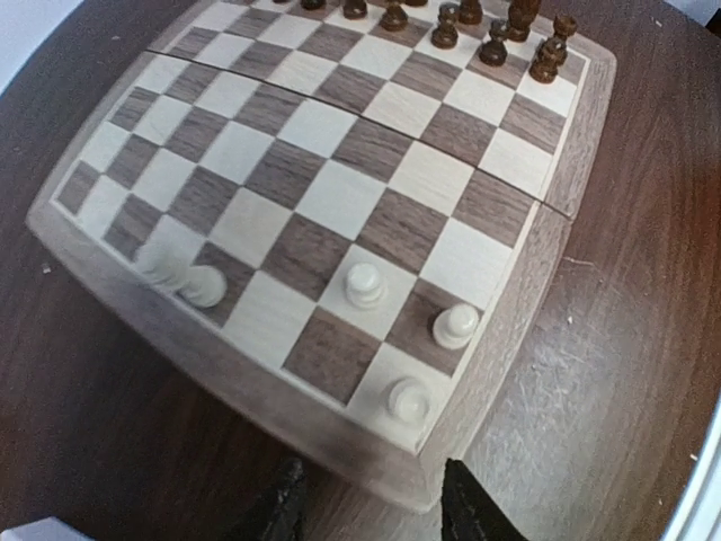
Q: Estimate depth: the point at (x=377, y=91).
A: approx. 17.6 cm
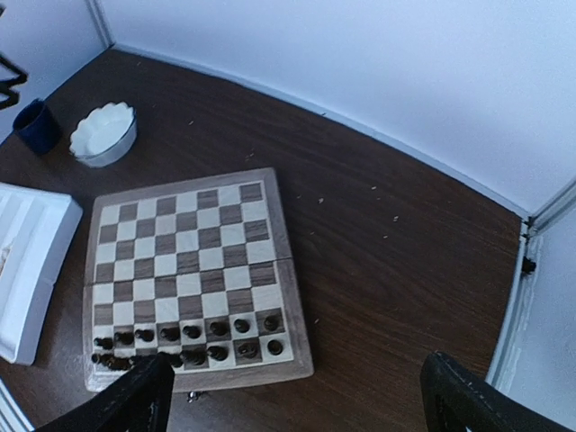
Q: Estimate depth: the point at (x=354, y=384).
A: approx. 31.9 cm
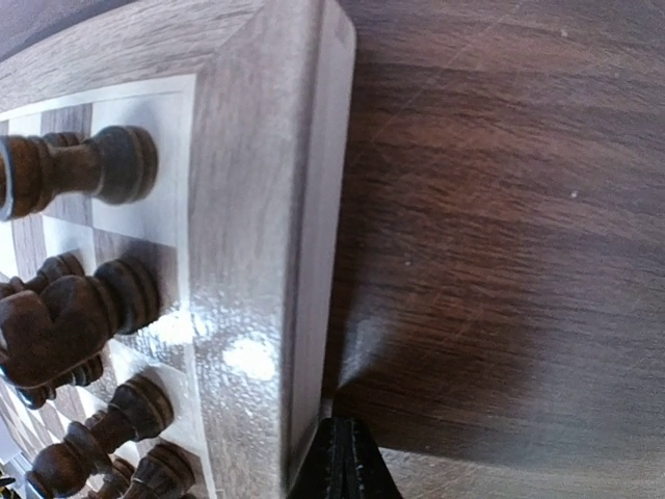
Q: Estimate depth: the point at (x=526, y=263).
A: approx. 7.1 cm
